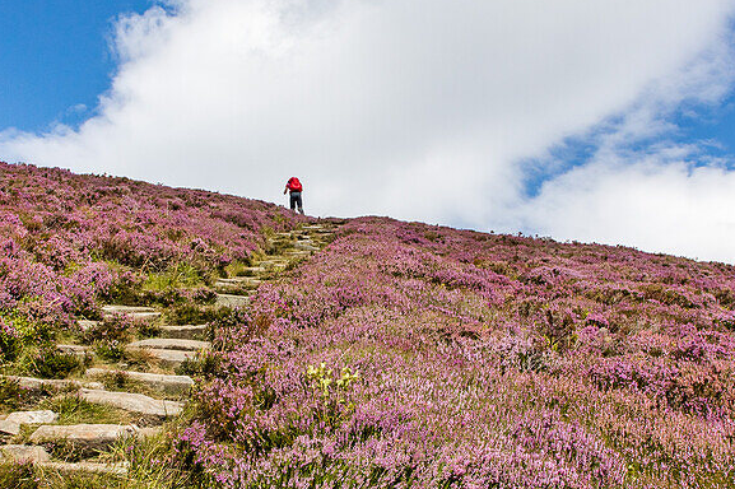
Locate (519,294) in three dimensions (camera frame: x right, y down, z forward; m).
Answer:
(2.97, 1.06, 12.54)

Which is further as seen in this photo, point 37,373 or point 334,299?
point 334,299

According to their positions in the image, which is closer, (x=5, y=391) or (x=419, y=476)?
(x=419, y=476)

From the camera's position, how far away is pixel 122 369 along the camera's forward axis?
6.71 m

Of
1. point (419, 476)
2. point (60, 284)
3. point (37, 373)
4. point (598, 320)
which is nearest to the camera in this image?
point (419, 476)

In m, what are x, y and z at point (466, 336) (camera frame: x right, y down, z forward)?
(1.28, 1.26, 8.19)

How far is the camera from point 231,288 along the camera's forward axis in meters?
11.1

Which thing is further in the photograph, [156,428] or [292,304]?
[292,304]

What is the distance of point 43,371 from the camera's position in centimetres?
644

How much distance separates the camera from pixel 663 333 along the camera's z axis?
9.68 meters

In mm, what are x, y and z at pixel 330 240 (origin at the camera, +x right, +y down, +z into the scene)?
(-1360, -89, 20333)

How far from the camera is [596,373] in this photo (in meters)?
7.34

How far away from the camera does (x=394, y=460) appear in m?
4.36

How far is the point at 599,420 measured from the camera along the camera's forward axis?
18.9ft

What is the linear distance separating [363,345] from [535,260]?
478 inches

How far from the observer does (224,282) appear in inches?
461

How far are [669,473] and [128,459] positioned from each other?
437 centimetres

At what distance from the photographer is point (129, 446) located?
194 inches

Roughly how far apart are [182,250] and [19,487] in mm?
8111

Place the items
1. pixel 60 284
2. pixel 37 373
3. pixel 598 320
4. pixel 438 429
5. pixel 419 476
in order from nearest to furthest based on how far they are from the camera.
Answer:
pixel 419 476, pixel 438 429, pixel 37 373, pixel 60 284, pixel 598 320

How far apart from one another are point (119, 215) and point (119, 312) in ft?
22.2

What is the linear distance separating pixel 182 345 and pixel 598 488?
508 centimetres

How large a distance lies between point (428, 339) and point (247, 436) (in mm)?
3315
